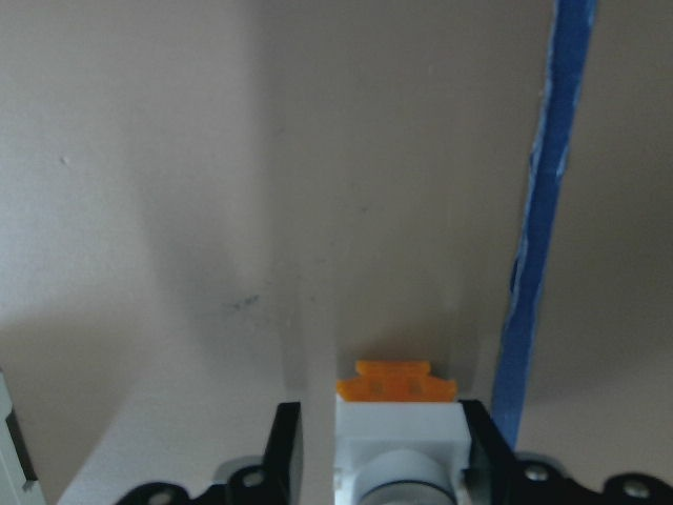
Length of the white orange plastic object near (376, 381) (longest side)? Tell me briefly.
It comes to about 37 mm.
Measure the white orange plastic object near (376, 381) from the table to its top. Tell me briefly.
Its top is 16 mm up.
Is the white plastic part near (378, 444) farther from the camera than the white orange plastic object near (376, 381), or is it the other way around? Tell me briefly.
The white orange plastic object lies farther out.
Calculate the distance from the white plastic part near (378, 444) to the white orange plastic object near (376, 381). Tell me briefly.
Roughly 26 mm in a straight line.
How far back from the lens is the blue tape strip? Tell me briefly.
About 118 mm.
